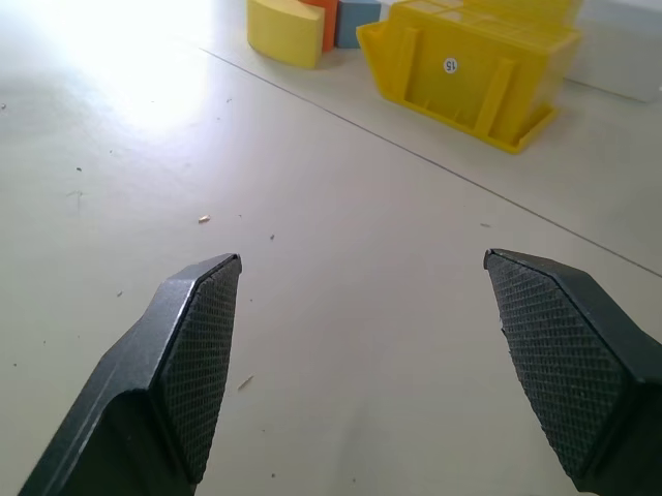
- If I'm looking through this camera, how far away is the spot at pixel <522, 79>?
- 29.9 cm.
- depth of the spot at pixel <559, 274>
- 7.6 cm.
- From the camera's point of view, is the spot at pixel <122, 270> or the spot at pixel <578, 462> farther away?
- The spot at pixel <122, 270>.
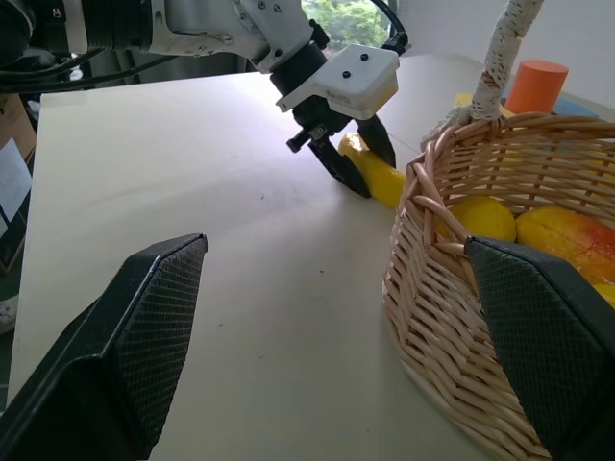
- If I'm looking through this camera, how far away is the spot at pixel <540, 198>?
- 27.8 cm.
- depth of the spot at pixel <135, 177>
- 37.3 cm.
- From the camera's point of view, is the spot at pixel <522, 211> or the spot at pixel <186, 273> farther away?
- The spot at pixel <522, 211>.
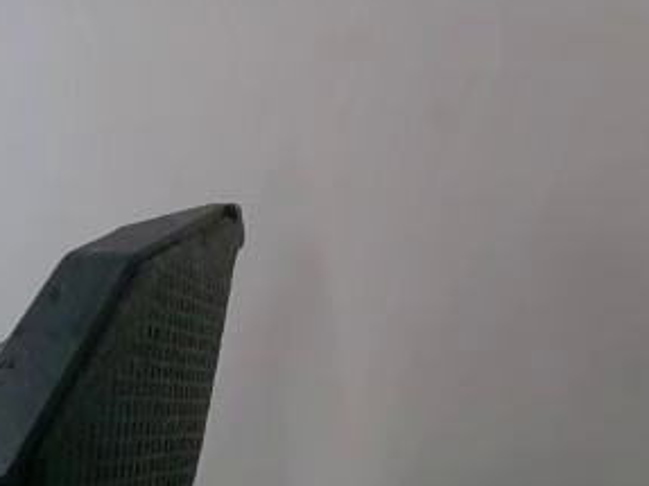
- If I'm looking through this camera, how far away is the spot at pixel <534, 301>?
- 12.1 cm.
- depth of the spot at pixel <498, 326>
- 11.9 cm.
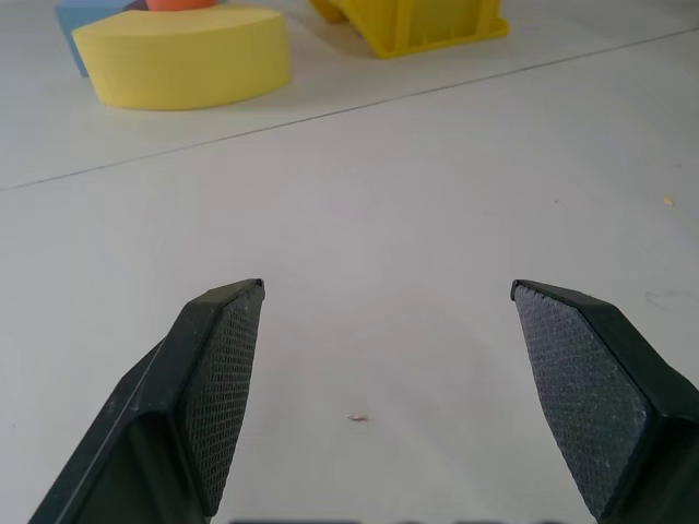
- If I'm looking through this camera, how far away is the spot at pixel <449, 19>?
- 34.7 cm.
- depth of the spot at pixel <581, 444>
- 7.3 cm.
